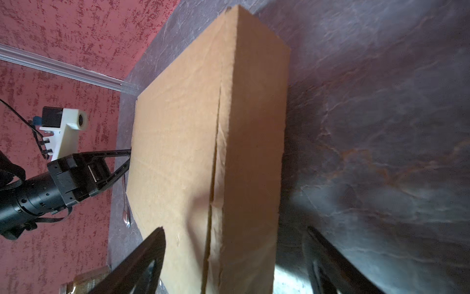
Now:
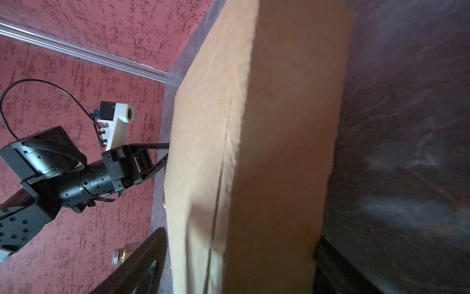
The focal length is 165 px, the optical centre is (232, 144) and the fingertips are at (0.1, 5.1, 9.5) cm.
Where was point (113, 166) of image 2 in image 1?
[62, 177]
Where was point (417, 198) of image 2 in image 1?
[323, 157]
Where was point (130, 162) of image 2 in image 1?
[83, 172]
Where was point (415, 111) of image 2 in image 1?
[317, 100]
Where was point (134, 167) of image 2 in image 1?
[88, 177]
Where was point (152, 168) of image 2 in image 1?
[110, 177]
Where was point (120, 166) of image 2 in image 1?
[71, 177]
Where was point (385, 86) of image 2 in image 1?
[302, 85]
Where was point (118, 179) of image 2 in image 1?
[69, 191]
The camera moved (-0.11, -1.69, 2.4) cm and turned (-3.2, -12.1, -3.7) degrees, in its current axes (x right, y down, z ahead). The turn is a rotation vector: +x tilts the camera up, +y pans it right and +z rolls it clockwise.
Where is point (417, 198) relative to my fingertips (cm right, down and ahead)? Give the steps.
Same point in image 1: (323, 157)
Lens distortion: small
Without the rotation = (323, 157) rotated by (3.2, 12.1, 3.7) degrees = (374, 157)
Parallax in x = 374 - 417 = -43 px
Pixels from centre = 374 - 232 = 142 px
Depth = (focal length * move right - pixels from centre * move ahead) / parallax = (165 * (-0.11) - 142 * 2.4) / (-43) = (-18.15 - 340.8) / (-43) = -358.95 / (-43) = 8.3 cm
Right of the camera = (x - centre x) * depth / focal length = (417 - 232) * 8.3 / 165 = 9.3 cm
Down from the camera = (y - centre y) * depth / focal length = (198 - 144) * 8.3 / 165 = 2.7 cm
From the fingertips = (right, down, depth) - fingertips = (9.3, 2.7, 8.3) - (0.1, 5.1, 9.5) = (9.2, -2.4, -1.2) cm
If I closed now, would that point be between the fingertips? no
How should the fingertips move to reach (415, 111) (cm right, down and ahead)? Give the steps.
Same point in image 1: (317, 100)
Lens distortion: small
Without the rotation = (317, 100) rotated by (3.2, 12.1, 3.7) degrees = (373, 90)
Parallax in x = 373 - 415 = -42 px
Pixels from centre = 373 - 232 = 141 px
Depth = (focal length * move right - pixels from centre * move ahead) / parallax = (165 * (-0.11) - 141 * 2.4) / (-42) = (-18.15 - 338.4) / (-42) = -356.55 / (-42) = 8.5 cm
Right of the camera = (x - centre x) * depth / focal length = (415 - 232) * 8.5 / 165 = 9.4 cm
Down from the camera = (y - centre y) * depth / focal length = (111 - 144) * 8.5 / 165 = -1.7 cm
From the fingertips = (right, down, depth) - fingertips = (9.4, -1.7, 8.5) - (0.1, 5.1, 9.5) = (9.3, -6.8, -1.0) cm
If I closed now, would that point be between the fingertips? no
